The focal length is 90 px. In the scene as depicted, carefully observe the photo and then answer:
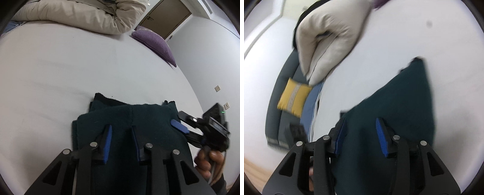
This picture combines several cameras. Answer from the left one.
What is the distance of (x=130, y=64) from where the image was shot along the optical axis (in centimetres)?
27.6

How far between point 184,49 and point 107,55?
225.7cm

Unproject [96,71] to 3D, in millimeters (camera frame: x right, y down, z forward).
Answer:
(-51, -69, 185)

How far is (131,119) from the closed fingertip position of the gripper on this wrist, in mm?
21

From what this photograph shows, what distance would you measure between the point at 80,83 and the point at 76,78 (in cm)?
1.2

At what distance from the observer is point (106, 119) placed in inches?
5.02

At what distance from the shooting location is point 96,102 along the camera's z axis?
14.0 centimetres

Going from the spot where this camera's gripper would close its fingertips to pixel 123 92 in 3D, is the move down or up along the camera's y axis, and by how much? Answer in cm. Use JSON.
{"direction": "up", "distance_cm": 5.8}

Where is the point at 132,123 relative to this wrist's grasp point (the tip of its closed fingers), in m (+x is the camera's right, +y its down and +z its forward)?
(0.017, -0.004, 0.007)

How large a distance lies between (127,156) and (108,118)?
0.06 metres

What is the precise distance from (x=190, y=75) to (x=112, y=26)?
1772 millimetres

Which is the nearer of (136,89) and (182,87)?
(136,89)

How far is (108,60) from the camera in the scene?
0.744ft

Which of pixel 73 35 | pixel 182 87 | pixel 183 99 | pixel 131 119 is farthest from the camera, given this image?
pixel 182 87

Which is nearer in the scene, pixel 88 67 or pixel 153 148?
pixel 153 148

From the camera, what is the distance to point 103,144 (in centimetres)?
8.0

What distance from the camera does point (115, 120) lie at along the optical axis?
13.0 centimetres

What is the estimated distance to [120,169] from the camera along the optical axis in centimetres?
9.9

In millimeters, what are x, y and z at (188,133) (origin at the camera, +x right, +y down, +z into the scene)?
(158, 70, 166)

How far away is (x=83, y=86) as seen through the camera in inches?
5.93

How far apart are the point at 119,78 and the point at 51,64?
0.16 metres

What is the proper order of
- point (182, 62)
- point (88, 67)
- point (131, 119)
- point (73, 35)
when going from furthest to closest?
1. point (182, 62)
2. point (73, 35)
3. point (88, 67)
4. point (131, 119)

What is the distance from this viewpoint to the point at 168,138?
148mm

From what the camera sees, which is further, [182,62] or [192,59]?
[182,62]

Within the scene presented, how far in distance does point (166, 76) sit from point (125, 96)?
34.4 centimetres

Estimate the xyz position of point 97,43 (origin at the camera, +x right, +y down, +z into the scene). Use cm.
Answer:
(-7.4, -19.3, 24.9)

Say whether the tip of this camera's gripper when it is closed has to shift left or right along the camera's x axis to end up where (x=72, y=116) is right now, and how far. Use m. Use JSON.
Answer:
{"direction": "left", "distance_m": 0.068}
